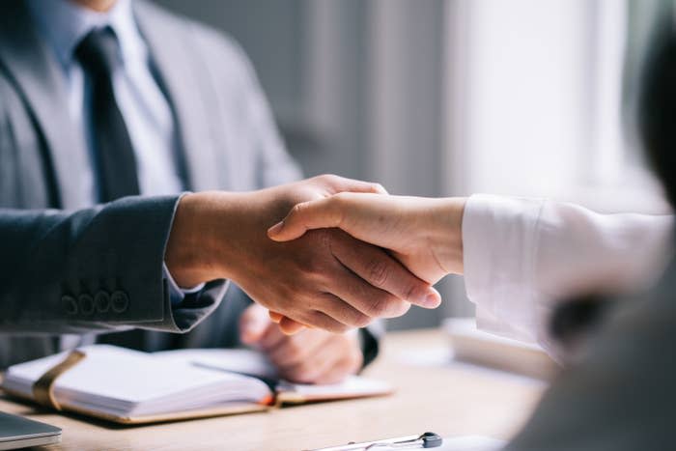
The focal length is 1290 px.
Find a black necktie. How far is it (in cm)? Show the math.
Pixel: (108, 118)
Edges: (95, 31), (118, 197)
Apparent size = sqrt((118 - 95)^2 + (197 - 31)^2) = 168 px
Real size ≈ 19.0 cm
Depth = focal length * real size / apparent size = 1290 * 19.0 / 168 = 145.9 cm
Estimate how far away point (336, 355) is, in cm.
123.6
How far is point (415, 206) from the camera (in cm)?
103.8
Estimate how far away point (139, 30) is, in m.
1.621
